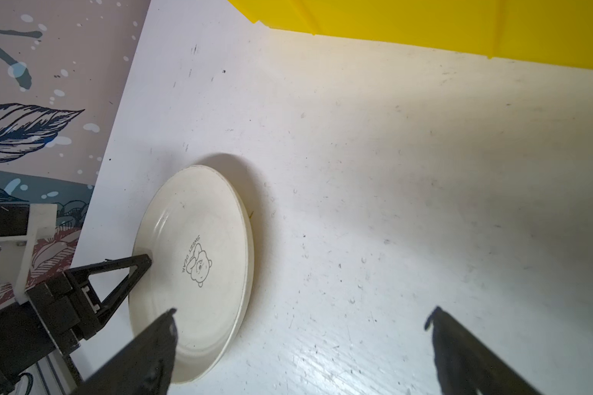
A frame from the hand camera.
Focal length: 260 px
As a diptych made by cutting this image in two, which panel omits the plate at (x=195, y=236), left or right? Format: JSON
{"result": "right"}

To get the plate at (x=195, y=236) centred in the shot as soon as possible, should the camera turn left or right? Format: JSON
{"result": "left"}

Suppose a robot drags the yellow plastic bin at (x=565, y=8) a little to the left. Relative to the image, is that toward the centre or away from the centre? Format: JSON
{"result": "toward the centre"}

